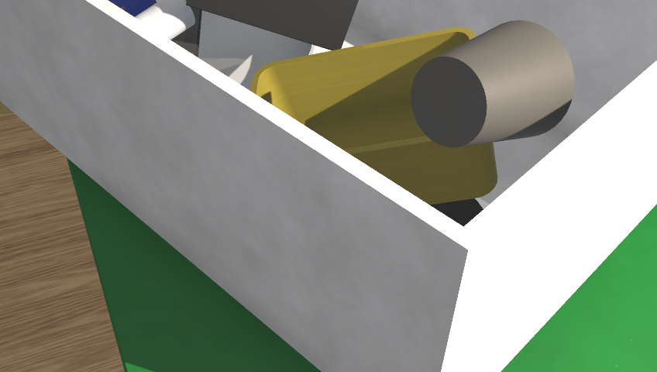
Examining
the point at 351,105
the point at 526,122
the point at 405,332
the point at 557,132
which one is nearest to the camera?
the point at 405,332

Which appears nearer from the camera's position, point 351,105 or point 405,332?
point 405,332

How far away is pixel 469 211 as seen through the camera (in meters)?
0.703

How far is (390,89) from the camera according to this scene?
2.368 ft

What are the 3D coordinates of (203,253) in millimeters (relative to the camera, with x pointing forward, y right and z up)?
(652, -105, -56)

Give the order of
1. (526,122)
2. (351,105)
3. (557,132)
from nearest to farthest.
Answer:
1. (526,122)
2. (351,105)
3. (557,132)

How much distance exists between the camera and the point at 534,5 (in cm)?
76.8

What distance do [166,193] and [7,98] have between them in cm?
28.2

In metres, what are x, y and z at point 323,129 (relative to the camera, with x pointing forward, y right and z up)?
(0.742, -0.005, 0.053)

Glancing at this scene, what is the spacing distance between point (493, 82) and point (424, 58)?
21.0 centimetres

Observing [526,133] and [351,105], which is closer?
[526,133]

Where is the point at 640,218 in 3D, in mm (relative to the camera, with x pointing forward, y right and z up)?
(726, 290, -31)

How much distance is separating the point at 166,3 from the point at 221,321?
290mm

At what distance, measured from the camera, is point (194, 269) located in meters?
0.678

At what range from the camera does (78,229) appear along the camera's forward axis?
6.166 ft

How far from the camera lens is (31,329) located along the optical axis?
1.666 meters

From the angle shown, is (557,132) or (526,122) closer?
(526,122)

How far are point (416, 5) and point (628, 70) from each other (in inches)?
9.97

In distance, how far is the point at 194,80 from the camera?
1.704 feet

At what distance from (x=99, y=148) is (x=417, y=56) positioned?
29.6 centimetres

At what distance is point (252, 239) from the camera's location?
0.575 metres

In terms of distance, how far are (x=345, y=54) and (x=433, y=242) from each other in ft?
1.017

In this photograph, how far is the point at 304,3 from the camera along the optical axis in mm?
689
